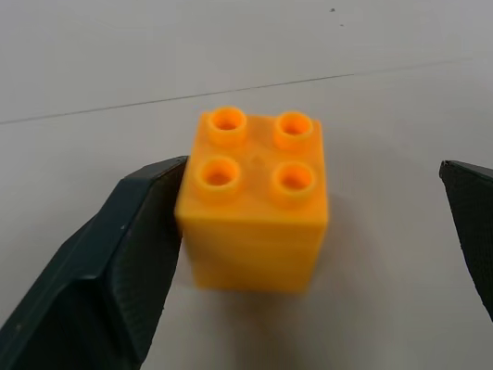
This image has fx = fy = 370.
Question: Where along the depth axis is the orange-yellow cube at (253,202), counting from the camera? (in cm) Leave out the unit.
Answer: 8.1

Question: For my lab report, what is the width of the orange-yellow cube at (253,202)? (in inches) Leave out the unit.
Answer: 1.3

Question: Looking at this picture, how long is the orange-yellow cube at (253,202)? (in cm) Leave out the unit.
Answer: 4.8

